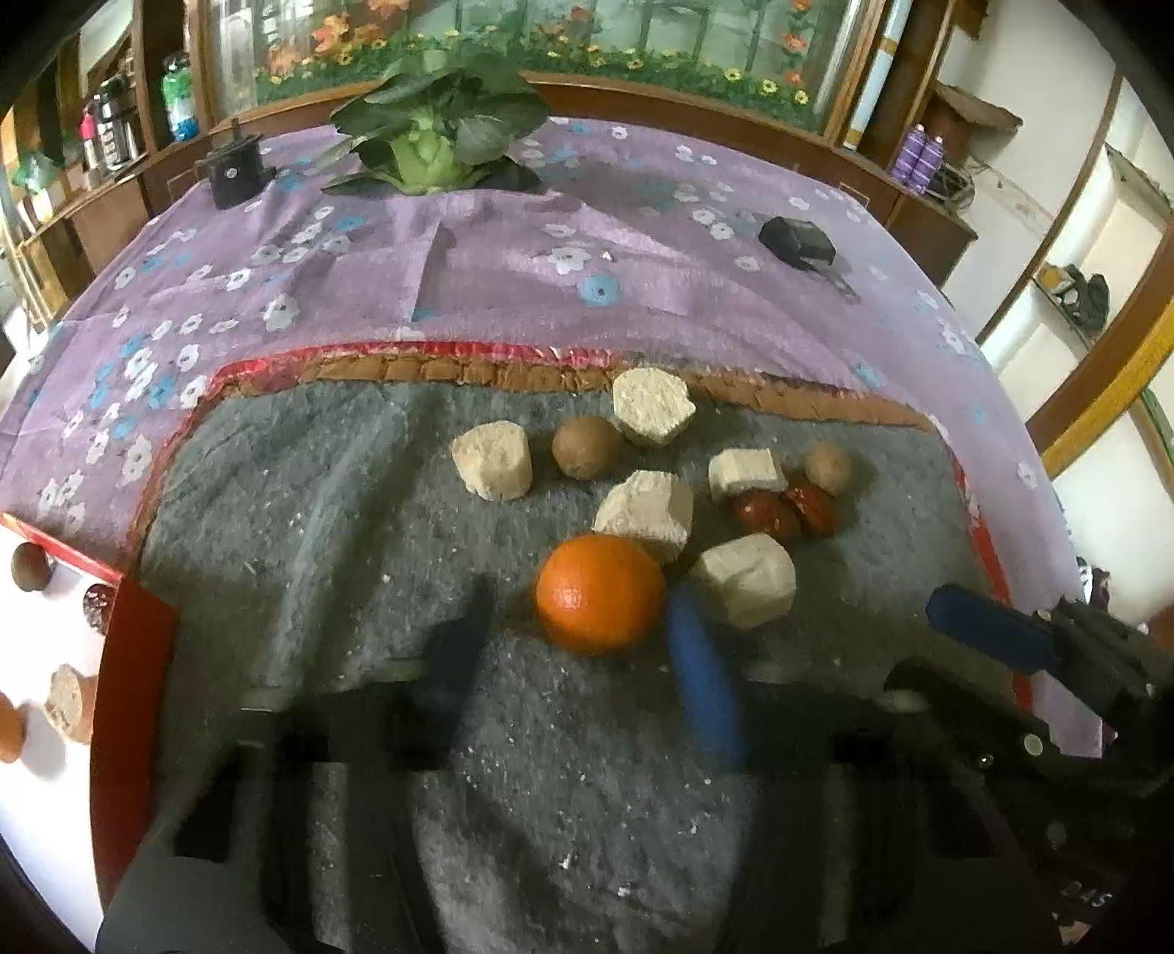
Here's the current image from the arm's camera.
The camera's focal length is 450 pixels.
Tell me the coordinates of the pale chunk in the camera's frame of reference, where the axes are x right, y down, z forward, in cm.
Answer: [1.8, 0.9, 12.5]
